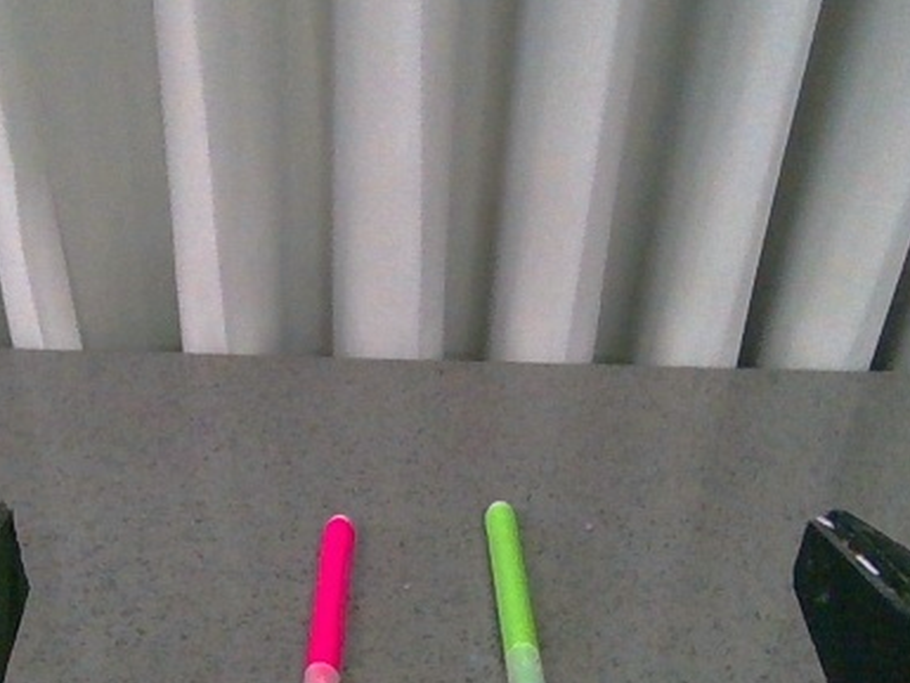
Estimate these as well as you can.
Q1. does the pink pen at (322,629) fall within 0.2 m of gripper tips
(yes/no)
A1. no

